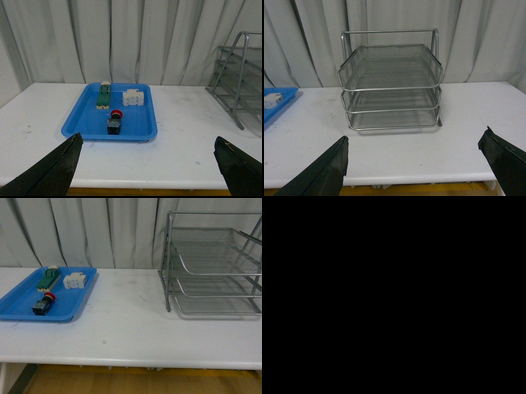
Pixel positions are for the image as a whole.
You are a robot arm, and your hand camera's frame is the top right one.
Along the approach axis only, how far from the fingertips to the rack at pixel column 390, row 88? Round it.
0.28 m.
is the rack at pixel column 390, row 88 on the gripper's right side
No.
